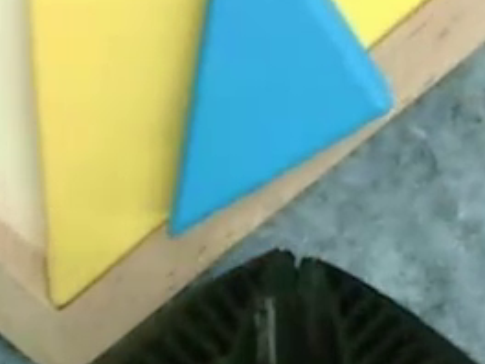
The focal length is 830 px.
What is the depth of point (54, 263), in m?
0.118
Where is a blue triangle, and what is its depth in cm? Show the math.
Pixel: (287, 81)
Edge pixels: (201, 46), (382, 77)
Span in the image = √((382 - 201)² + (77 - 46)²) = 184 px
Real span ≈ 2.3 cm
Depth = focal length · real span / span in the image = 830 · 2.3 / 184 = 10.4 cm
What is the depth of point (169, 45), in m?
0.107
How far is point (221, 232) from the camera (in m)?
0.118
